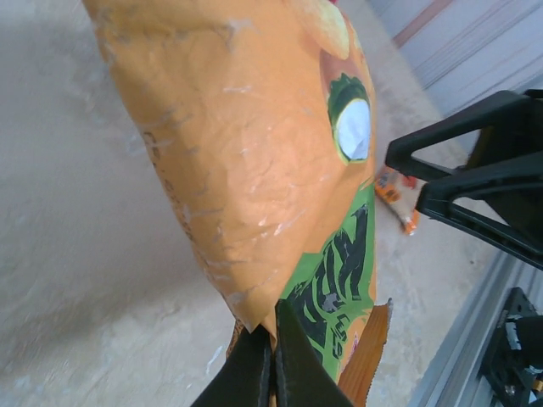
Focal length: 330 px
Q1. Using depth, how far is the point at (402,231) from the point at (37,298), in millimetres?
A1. approximately 368 mm

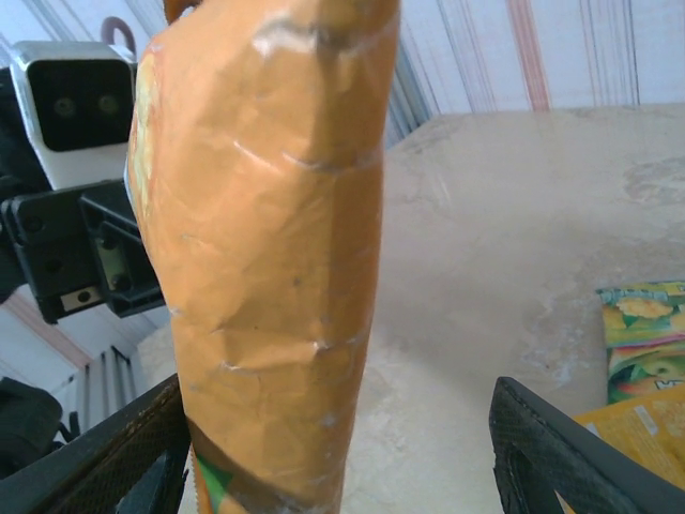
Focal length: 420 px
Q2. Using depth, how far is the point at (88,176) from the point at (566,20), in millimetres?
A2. approximately 601 mm

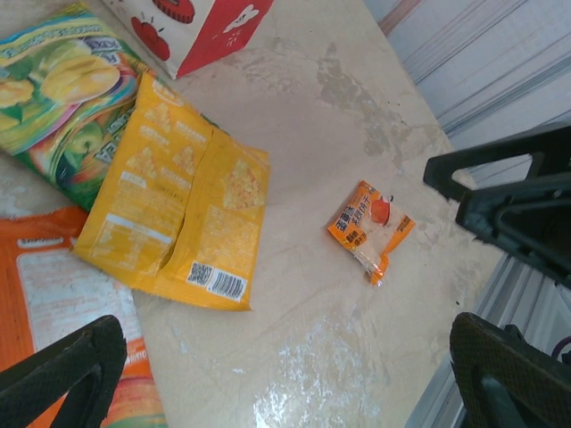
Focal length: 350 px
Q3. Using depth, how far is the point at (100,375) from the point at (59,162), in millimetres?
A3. approximately 172 mm

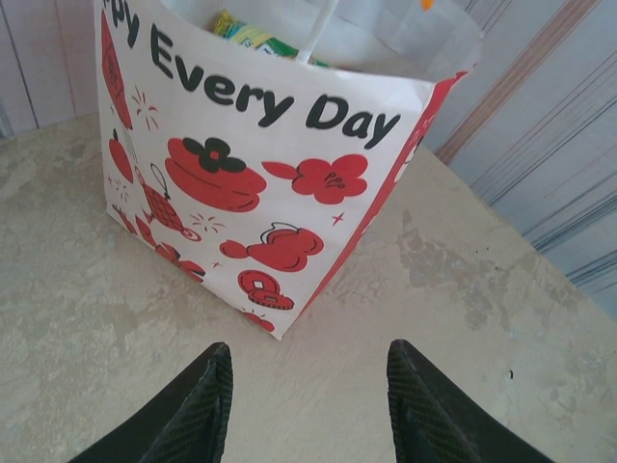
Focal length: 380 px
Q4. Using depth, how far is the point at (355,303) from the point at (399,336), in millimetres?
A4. approximately 59 mm

